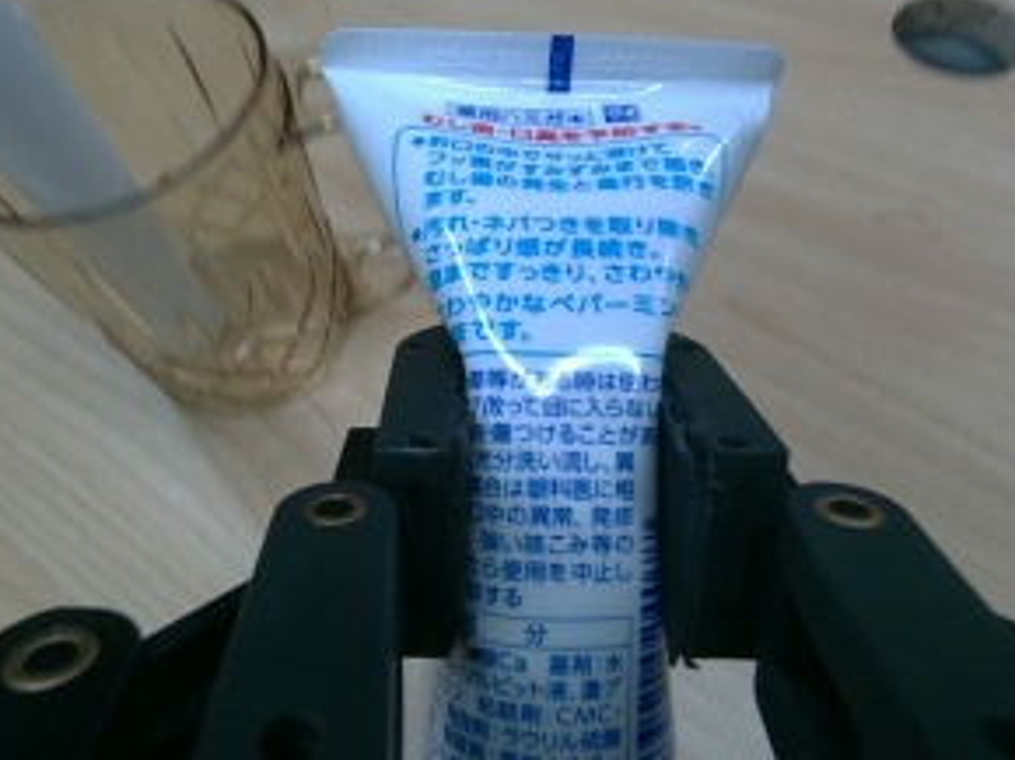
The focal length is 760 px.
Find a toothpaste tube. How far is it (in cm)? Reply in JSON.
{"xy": [554, 148], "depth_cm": 9.4}
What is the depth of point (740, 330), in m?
0.236
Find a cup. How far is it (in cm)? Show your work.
Location: (218, 225)
Edge pixels: (67, 303), (288, 82)
Apparent size = √((288 − 67)² + (303 − 82)²) = 313 px
Actual size ≈ 7.4 cm
Distance = focal length × actual size ÷ apparent size = 760 × 7.4 ÷ 313 = 18.0 cm
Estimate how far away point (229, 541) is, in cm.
21.8
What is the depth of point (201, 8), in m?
0.187
